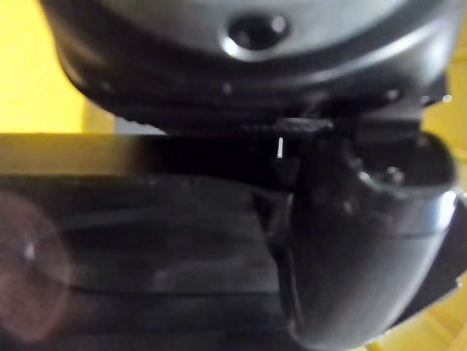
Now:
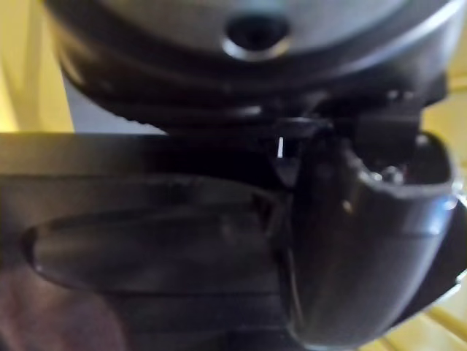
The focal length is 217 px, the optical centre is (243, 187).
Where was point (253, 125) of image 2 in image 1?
on the gripper
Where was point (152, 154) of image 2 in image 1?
on the gripper
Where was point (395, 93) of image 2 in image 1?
on the gripper
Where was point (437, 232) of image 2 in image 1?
on the gripper
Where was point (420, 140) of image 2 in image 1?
on the gripper
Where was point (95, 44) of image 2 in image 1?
on the gripper
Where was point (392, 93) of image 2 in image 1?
on the gripper
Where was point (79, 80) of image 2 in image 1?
on the gripper
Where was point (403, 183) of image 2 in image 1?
on the gripper
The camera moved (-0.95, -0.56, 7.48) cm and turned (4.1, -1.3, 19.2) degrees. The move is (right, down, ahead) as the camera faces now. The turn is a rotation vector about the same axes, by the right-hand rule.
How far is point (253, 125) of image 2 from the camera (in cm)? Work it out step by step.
In image 1: it moves with the camera, so can't triangulate
Depth: about 6.3 cm
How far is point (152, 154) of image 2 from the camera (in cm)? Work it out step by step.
In image 1: it moves with the camera, so can't triangulate
Depth: about 7.9 cm
